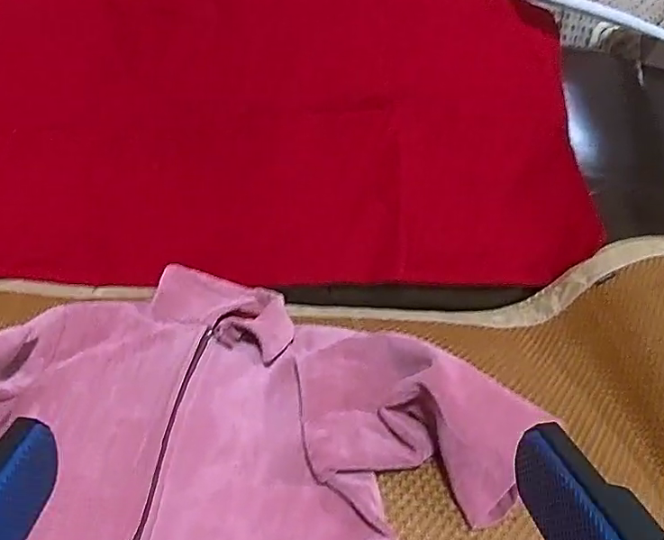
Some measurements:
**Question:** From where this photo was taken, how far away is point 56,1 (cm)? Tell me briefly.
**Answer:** The range from the camera to point 56,1 is 77.3 centimeters.

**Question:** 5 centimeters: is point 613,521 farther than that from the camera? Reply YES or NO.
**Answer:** YES

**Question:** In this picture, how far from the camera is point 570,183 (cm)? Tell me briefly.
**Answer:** The z-distance from the camera to point 570,183 is 82.2 centimeters.

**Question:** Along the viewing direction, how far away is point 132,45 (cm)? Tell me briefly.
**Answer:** Point 132,45 appears at a camera distance of 77.8 centimeters.

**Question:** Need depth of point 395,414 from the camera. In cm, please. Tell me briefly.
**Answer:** The distance between the lens and point 395,414 is 47.4 centimeters.

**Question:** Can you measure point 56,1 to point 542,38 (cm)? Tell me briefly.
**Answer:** The distance of point 56,1 from point 542,38 is about 84.0 centimeters.

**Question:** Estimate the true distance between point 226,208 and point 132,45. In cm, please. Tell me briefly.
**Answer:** The straight-line distance between point 226,208 and point 132,45 is 31.1 centimeters.

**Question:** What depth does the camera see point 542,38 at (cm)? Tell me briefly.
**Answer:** The camera sees point 542,38 at a depth of 86.2 centimeters.

